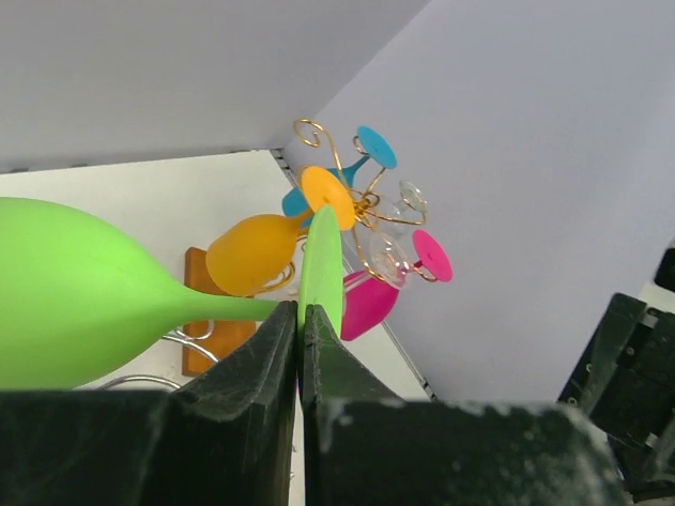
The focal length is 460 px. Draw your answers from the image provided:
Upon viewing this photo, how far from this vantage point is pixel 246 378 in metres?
0.08

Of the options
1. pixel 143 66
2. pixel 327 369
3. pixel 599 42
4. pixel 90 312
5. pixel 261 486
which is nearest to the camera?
pixel 261 486

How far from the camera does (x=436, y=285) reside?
1036mm

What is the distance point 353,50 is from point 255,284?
0.58 metres

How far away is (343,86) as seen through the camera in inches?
40.62

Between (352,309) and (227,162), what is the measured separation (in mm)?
504

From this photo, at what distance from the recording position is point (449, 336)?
104.8cm

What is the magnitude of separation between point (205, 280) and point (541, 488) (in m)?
0.74

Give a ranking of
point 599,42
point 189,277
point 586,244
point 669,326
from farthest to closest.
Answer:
1. point 586,244
2. point 599,42
3. point 189,277
4. point 669,326

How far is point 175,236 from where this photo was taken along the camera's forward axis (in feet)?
2.49

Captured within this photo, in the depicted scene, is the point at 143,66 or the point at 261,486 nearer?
the point at 261,486

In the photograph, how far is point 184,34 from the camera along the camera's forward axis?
1.929ft

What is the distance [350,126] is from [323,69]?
174mm

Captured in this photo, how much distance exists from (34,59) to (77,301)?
0.49 m

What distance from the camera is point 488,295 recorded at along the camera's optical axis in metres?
0.98

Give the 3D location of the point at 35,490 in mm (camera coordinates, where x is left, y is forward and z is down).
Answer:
(19, 28, 15)

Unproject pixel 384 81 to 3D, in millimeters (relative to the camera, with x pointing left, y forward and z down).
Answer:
(-99, 990, -363)

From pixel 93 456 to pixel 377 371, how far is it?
94.8 cm

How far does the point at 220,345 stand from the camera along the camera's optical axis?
0.69 m

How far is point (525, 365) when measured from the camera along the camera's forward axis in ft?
3.20

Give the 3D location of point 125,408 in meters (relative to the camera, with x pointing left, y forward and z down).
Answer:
(0.015, 0.032, 0.011)

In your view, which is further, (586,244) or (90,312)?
(586,244)

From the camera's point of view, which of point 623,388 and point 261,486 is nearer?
point 261,486
